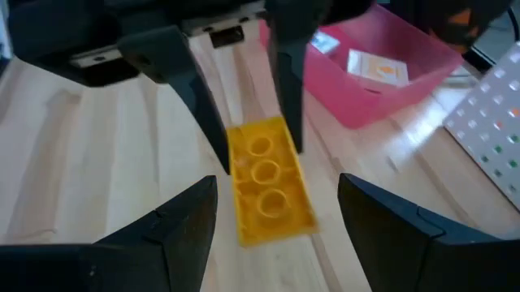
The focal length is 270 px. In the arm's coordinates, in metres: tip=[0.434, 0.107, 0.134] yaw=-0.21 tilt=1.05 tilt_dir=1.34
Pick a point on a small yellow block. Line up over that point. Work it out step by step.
Small yellow block: at (275, 213)
Going straight down, the gripper lands at: (282, 198)
Error right in the picture ≈ -0.003 m
Error up in the picture ≈ -0.007 m
Picture right, in the arm's axes = (cos(yaw), sin(yaw)) = (cos(-0.21), sin(-0.21)) = (0.978, -0.208)
Picture up, in the arm's axes = (-sin(yaw), cos(yaw)) = (0.208, 0.978)
Move = error right × picture right + error up × picture up = -0.003 × (0.978, -0.208) + (-0.007) × (0.208, 0.978) = (-0.004, -0.006) m
New position = tip + move = (0.434, 0.107) + (-0.004, -0.006) = (0.430, 0.101) m
Length of the move = √((-0.004)² + (-0.006)²) = 0.007 m
Lined up before the move (within 0.02 m)? 0.007 < 0.02, so yes
